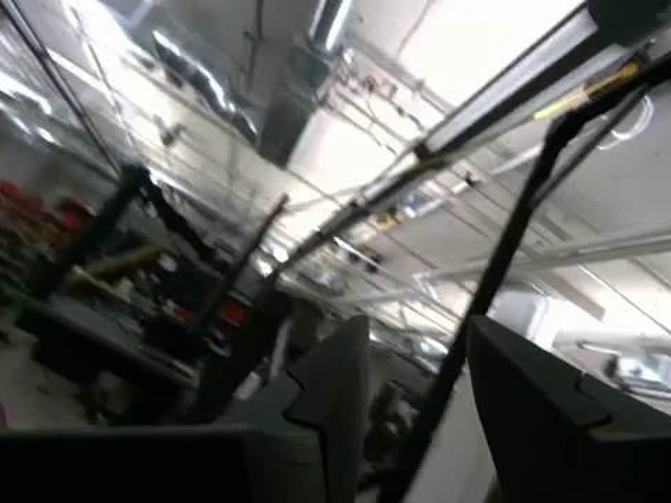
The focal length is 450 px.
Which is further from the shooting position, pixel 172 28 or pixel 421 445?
pixel 172 28

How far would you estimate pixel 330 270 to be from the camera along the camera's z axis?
553.1 centimetres

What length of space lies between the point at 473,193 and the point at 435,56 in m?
1.309

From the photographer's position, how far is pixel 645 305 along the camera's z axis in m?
3.486

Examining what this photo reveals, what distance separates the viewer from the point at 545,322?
13.401 ft

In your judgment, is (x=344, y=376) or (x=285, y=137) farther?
(x=285, y=137)

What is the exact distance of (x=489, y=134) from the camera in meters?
1.946

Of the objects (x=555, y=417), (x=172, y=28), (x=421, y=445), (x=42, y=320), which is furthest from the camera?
(x=172, y=28)

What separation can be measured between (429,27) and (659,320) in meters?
3.128

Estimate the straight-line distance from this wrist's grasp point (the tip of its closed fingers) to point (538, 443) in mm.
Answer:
44

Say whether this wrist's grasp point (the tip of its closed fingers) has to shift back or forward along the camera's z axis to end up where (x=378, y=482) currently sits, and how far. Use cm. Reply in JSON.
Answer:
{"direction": "forward", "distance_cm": 66.5}

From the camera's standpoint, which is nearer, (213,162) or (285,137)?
(285,137)

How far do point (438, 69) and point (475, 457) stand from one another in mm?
3201

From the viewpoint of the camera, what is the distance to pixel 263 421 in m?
0.061

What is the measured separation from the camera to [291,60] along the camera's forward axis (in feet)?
9.938

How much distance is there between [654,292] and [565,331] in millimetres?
1327

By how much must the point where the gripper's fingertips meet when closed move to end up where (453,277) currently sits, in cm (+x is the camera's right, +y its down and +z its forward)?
(127.1, 26.2, 473.2)

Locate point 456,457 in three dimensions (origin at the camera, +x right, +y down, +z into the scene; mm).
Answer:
(1062, 1810, 3855)

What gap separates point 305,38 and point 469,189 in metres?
1.594

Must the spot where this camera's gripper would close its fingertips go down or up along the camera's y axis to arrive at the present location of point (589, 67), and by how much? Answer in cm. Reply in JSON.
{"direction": "up", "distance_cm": 59.0}

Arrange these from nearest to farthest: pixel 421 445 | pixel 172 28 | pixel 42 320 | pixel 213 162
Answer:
pixel 421 445, pixel 42 320, pixel 172 28, pixel 213 162

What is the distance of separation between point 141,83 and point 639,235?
4253 millimetres

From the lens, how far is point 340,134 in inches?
139.57

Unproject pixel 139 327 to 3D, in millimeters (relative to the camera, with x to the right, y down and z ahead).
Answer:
(-610, 239, 1473)

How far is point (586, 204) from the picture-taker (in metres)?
2.962

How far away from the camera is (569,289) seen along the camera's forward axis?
3922mm

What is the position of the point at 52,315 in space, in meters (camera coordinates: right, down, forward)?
(-0.675, 0.153, 1.146)
